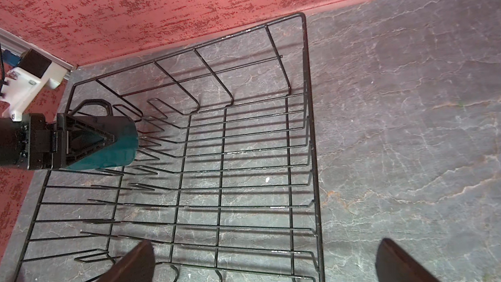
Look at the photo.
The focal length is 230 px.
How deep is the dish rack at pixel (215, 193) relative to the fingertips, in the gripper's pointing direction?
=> 22.9 cm.
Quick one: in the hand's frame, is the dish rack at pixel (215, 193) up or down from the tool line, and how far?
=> 17.7 cm down.
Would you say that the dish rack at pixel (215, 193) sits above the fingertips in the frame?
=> Yes.
